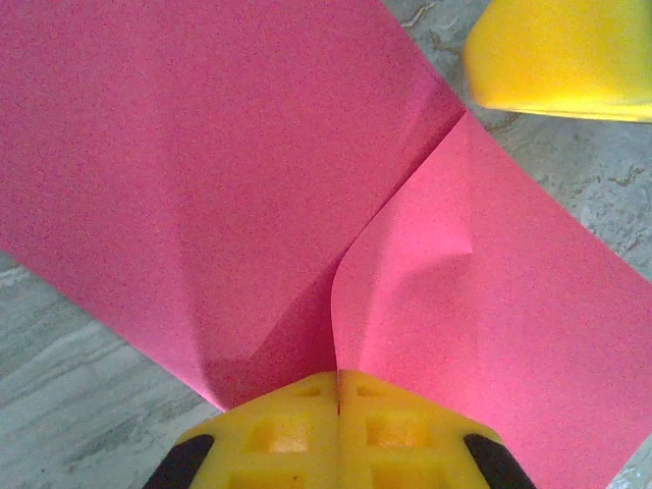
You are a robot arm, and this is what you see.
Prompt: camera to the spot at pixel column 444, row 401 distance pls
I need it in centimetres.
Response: Somewhere near 10.4cm.

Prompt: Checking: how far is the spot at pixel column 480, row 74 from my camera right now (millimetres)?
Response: Approximately 81mm.

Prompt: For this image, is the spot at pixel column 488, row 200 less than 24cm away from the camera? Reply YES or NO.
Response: YES

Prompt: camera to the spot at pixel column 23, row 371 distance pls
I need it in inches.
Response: The depth is 2.9in.

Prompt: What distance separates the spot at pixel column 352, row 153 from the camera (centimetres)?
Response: I'd say 9.5cm.

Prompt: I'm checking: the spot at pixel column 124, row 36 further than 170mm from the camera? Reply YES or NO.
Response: NO

